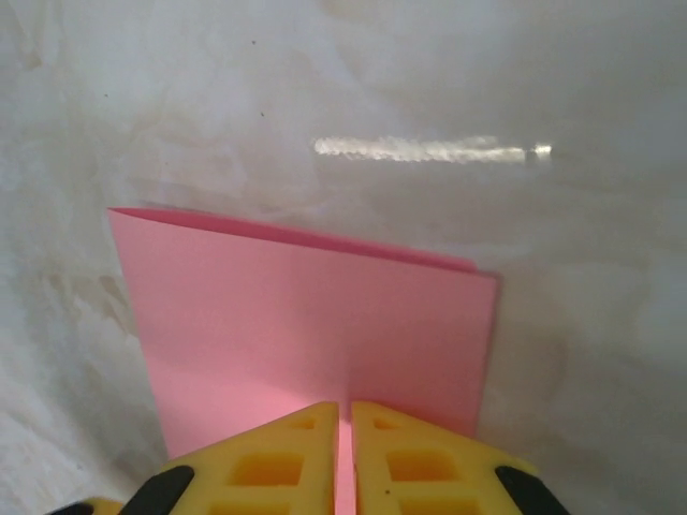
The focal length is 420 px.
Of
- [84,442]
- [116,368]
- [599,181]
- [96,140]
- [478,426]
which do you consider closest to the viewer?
[599,181]

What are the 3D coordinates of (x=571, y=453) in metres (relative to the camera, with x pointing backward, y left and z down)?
(-0.075, -0.041, 0.035)

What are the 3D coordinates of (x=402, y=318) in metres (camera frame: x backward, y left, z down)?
(-0.083, -0.011, 0.011)

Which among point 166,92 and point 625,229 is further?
point 166,92

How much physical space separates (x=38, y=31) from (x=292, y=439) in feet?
0.432

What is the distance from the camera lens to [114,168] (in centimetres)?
11.9

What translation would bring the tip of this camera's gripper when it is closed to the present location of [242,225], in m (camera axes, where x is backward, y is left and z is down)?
(-0.006, 0.025, -0.044)

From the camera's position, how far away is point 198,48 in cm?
9.2

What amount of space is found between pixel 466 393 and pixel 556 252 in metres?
0.032

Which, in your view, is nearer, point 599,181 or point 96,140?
point 599,181

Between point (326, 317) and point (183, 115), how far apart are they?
59 mm

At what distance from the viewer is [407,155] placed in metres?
0.075

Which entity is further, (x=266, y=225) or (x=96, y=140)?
(x=96, y=140)

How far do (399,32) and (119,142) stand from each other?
0.274ft

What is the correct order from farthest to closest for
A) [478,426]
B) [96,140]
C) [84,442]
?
[84,442]
[96,140]
[478,426]

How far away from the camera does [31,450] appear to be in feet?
0.752

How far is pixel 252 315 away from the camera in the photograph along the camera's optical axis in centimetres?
10.4

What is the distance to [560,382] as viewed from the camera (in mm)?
73

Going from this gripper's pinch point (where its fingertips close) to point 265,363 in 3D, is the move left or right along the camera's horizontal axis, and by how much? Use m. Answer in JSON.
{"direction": "left", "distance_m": 0.020}

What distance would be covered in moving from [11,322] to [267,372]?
156mm

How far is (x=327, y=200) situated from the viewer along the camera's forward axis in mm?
86

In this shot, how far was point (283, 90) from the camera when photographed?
3.30 inches

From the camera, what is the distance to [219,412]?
0.407ft

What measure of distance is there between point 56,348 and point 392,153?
0.170 metres

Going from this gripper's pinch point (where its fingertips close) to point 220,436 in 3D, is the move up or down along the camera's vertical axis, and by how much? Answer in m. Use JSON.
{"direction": "down", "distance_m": 0.018}

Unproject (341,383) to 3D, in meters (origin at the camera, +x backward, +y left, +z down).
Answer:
(-0.095, 0.000, 0.027)

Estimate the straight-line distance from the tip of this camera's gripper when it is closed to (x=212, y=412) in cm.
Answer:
5.3
